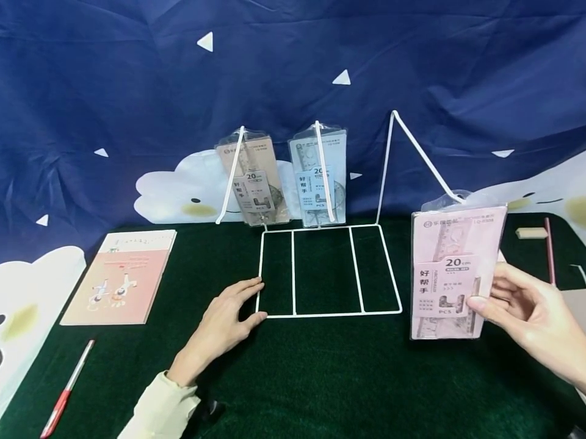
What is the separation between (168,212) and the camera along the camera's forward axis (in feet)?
2.182

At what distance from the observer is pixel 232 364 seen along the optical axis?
19.10 inches

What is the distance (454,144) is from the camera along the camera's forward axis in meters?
0.449

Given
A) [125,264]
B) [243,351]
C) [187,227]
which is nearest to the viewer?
[243,351]

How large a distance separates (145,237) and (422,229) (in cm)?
63.2

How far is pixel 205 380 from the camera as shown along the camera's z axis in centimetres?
47.5

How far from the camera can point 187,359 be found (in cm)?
42.5

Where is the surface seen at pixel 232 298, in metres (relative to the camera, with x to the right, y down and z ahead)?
(-0.103, 0.150, 0.495)

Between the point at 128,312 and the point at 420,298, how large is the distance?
52.5 cm

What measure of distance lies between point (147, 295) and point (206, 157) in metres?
0.337

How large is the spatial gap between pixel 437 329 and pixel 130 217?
2.236 ft

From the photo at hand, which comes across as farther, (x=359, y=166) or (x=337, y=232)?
(x=337, y=232)

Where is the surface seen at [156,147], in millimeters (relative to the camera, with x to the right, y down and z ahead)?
(-218, -129, 468)

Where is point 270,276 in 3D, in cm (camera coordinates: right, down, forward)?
(-4.6, 12.7, 58.7)

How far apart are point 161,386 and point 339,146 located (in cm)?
45.2

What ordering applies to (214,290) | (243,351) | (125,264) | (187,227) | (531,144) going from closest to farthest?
(531,144) < (243,351) < (214,290) < (125,264) < (187,227)

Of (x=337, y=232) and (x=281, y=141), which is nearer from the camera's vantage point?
(x=281, y=141)

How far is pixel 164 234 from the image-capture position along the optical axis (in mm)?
696

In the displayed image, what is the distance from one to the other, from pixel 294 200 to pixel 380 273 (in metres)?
0.236

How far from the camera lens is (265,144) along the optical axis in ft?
1.459

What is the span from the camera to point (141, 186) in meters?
0.590

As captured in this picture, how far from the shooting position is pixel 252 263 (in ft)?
2.009

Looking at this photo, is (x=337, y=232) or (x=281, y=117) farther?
(x=337, y=232)
